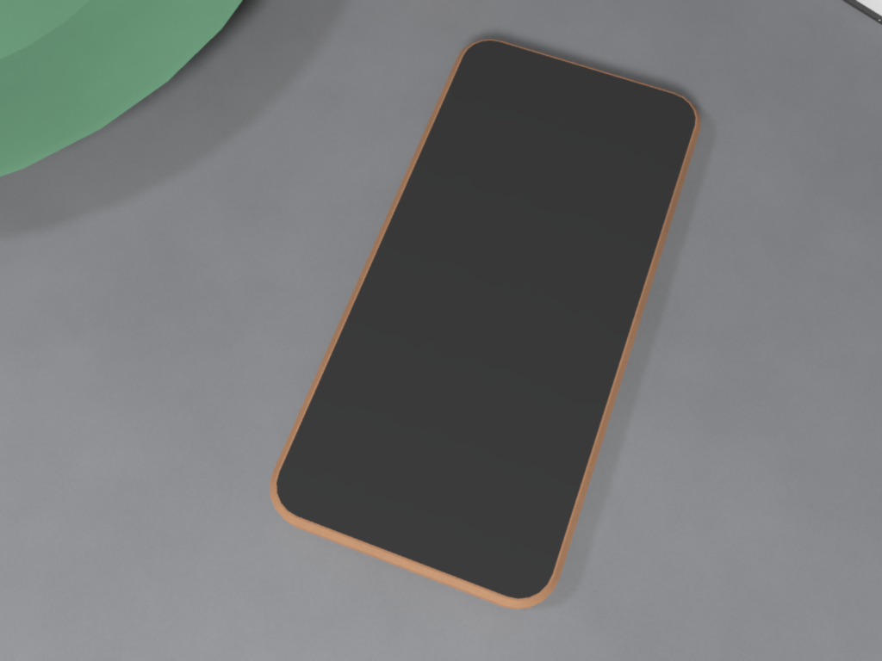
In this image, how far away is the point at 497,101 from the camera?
26.4 cm

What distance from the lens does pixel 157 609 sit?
220mm

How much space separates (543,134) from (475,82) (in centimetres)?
2.7

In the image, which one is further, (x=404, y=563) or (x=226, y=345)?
(x=226, y=345)

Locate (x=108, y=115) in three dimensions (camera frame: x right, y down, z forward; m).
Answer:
(-0.091, -0.059, 0.245)

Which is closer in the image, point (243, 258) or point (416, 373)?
point (416, 373)

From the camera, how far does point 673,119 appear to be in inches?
10.29

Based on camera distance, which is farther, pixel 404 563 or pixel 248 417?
pixel 248 417

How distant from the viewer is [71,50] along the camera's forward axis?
0.886 feet

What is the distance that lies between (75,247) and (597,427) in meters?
0.15

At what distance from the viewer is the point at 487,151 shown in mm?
257

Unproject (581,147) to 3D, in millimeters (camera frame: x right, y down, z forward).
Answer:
(41, -53, 258)

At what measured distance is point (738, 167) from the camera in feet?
0.87

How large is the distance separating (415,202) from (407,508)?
8.6cm

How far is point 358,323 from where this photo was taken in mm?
238

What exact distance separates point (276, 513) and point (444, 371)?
5.6cm

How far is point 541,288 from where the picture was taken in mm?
242
